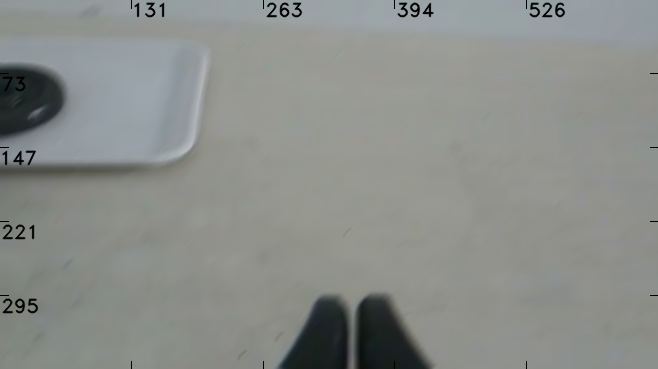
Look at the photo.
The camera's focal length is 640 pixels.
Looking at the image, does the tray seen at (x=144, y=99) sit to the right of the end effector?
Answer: No.
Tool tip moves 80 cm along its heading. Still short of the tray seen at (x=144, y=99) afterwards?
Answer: No.
